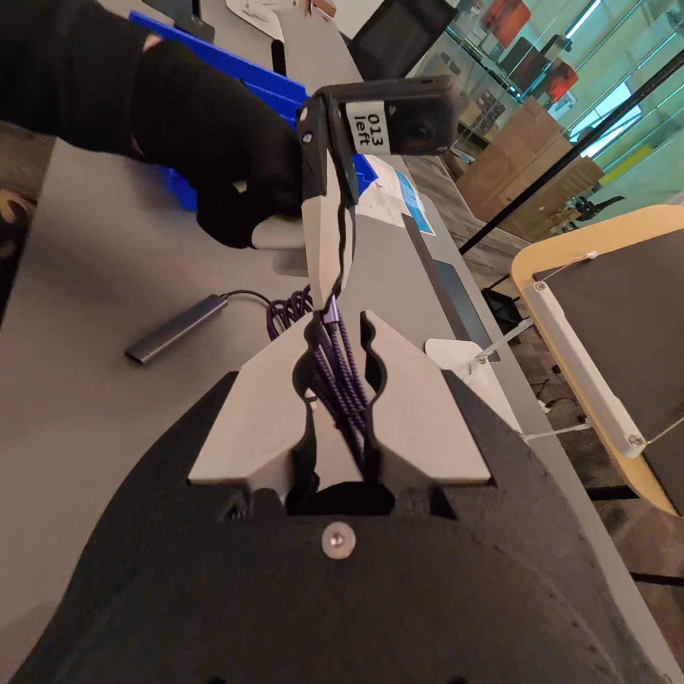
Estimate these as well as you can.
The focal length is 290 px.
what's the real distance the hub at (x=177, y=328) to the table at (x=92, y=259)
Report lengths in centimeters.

10.7

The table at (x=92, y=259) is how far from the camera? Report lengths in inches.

10.9

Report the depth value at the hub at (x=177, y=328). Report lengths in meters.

0.275

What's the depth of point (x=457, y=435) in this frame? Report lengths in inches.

2.9

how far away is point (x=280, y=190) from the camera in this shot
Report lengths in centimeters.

17.6

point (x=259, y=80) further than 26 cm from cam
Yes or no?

Yes.

